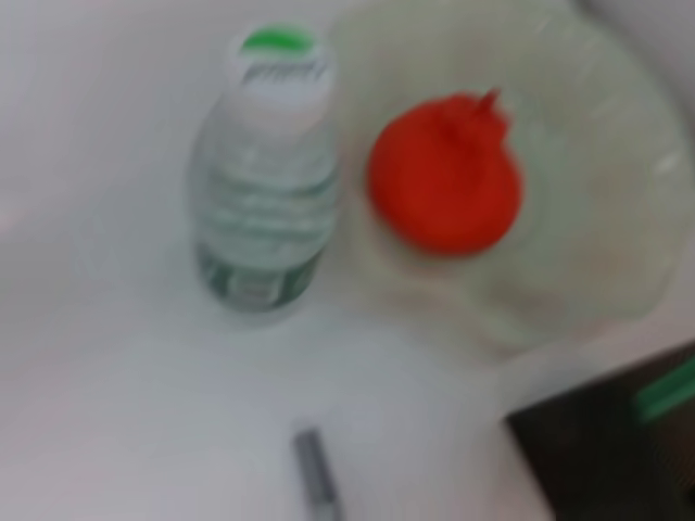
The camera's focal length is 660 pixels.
Compute the depth of the bottle in camera coordinates.
Options: 12 centimetres | 43 centimetres | 6 centimetres | 22 centimetres
22 centimetres
Find the depth of the plate.
Options: 17 centimetres | 38 centimetres
38 centimetres
Not the length, the width: how wide is the bottle?
Options: 3 centimetres | 6 centimetres
6 centimetres
